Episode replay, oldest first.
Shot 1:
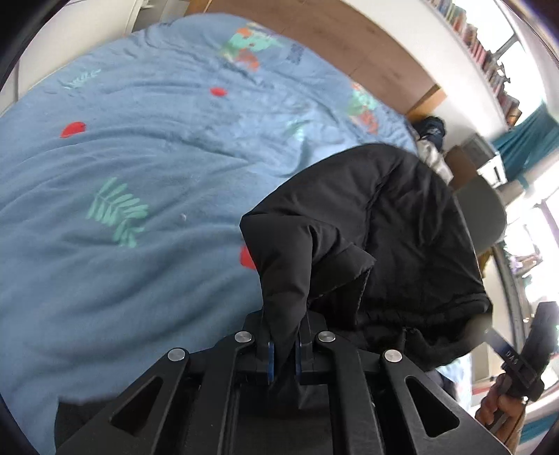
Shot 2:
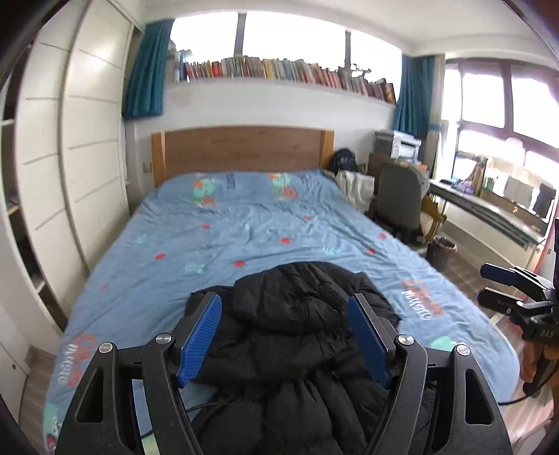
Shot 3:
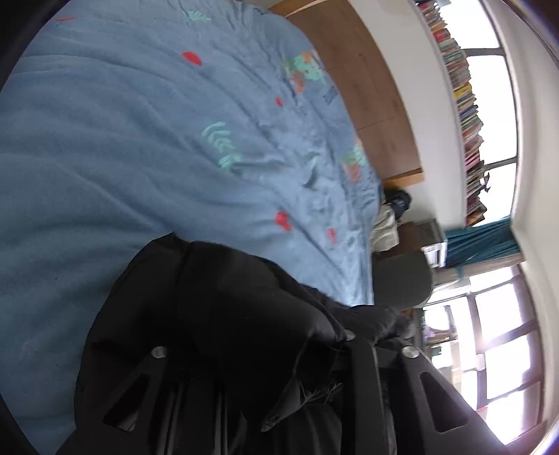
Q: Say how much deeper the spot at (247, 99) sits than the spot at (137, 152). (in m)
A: 0.202 meters
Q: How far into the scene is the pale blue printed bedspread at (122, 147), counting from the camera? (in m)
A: 0.144 meters
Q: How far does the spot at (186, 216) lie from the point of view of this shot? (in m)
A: 0.198 meters
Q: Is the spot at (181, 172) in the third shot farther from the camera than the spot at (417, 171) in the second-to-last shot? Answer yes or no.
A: No
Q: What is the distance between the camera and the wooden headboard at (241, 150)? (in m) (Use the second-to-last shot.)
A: 1.624 meters
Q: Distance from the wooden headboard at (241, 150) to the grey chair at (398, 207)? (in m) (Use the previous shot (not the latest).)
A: 1.301 meters
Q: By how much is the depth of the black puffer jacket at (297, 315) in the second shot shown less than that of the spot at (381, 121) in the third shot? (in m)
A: 0.731 meters
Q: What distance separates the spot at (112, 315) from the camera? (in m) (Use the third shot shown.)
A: 0.083 meters
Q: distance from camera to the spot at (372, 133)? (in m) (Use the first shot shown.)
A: 0.758 meters
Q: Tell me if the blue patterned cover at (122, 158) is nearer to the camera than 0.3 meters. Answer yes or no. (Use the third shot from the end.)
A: Yes
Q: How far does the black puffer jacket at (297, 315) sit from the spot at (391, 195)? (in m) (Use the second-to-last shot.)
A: 1.350 meters
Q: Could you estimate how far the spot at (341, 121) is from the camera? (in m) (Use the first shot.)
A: 0.626 meters
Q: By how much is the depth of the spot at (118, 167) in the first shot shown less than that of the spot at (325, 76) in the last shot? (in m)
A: 0.672 meters
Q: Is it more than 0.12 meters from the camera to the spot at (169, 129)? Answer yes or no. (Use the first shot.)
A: Yes
